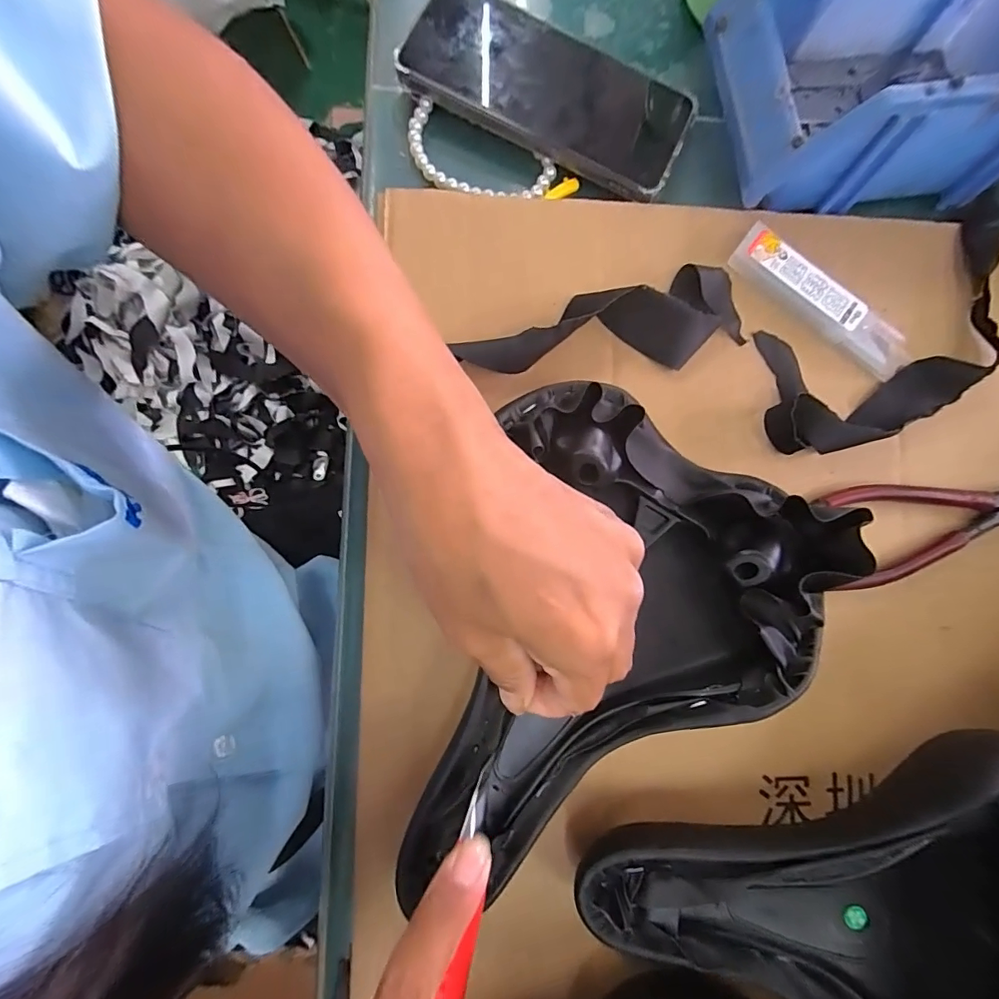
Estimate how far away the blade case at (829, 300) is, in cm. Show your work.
Endpoints: (741, 241), (905, 366)
Real span: about 11.5 cm
Span in pixels = sqrt((905 - 741)^2 + (366 - 241)^2) = 206 px
Focal length: about 470 px
Distance from the camera = focal length * real span / span in pixels = 470 * 11.5 / 206 = 26.2 cm
